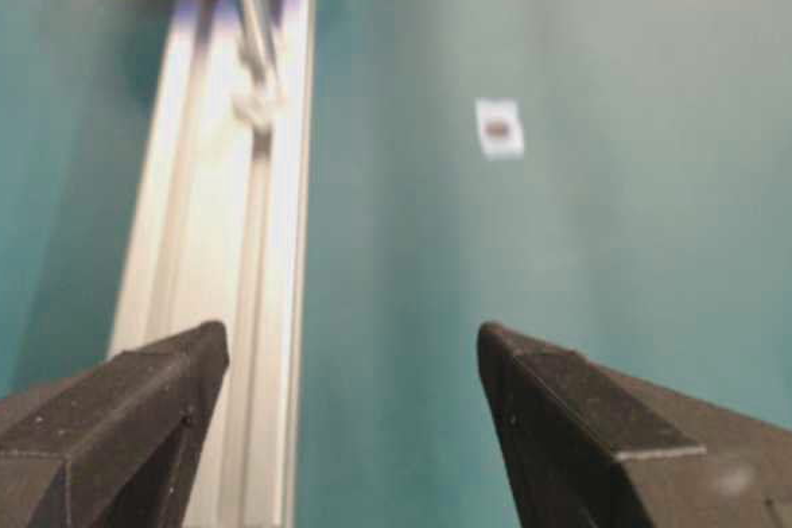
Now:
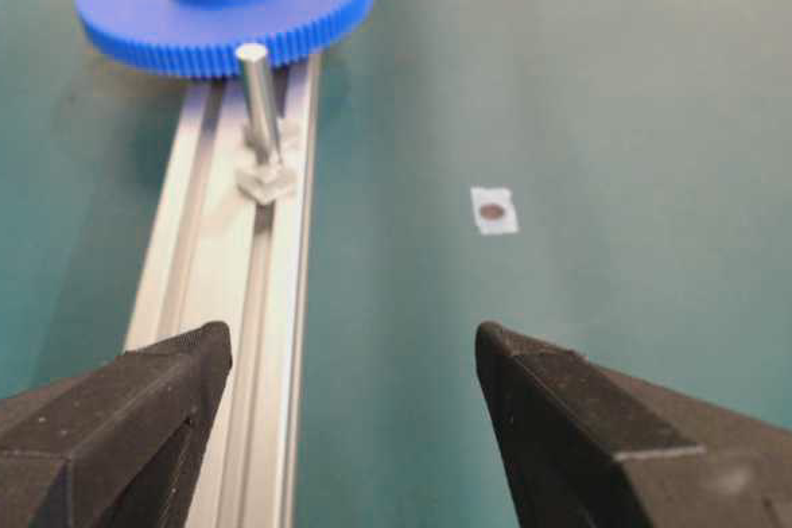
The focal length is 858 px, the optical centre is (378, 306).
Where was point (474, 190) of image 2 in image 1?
[479, 104]
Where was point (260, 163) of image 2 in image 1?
[256, 82]
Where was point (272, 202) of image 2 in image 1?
[270, 126]
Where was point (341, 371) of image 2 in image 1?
[342, 304]
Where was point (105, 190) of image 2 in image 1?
[96, 105]
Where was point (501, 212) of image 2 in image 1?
[507, 129]
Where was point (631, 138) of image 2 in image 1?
[644, 46]
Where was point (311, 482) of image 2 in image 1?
[314, 420]
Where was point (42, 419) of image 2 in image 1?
on the gripper
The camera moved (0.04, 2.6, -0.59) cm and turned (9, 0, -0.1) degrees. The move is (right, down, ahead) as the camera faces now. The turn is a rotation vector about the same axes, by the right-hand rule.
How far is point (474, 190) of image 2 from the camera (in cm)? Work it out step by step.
Match in image 1: (479, 104)
Lens distortion: small
With the camera's turn undone = (479, 104) rotated by (-9, 0, 0.1) degrees = (477, 242)
Shift in y = 242 − 190 = 52 px
Pixels from centre = 242 − 306 = -64 px
Depth = (focal length × move down − pixels from centre × move ahead) ÷ shift = (858 × 2.6 − (-64) × (-0.59)) ÷ 52 = (2230.8 − 37.76) ÷ 52 = 2193.04 ÷ 52 = 42.2 cm
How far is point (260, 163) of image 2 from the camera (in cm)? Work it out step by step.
Match in image 1: (256, 82)
Lens distortion: small
With the camera's turn undone = (256, 82) rotated by (-9, 0, 0.1) degrees = (260, 221)
Shift in y = 221 − 163 = 58 px
Pixels from centre = 221 − 306 = -85 px
Depth = (focal length × move down − pixels from centre × move ahead) ÷ shift = (858 × 2.6 − (-85) × (-0.59)) ÷ 58 = (2230.8 − 50.15) ÷ 58 = 2180.65 ÷ 58 = 37.6 cm
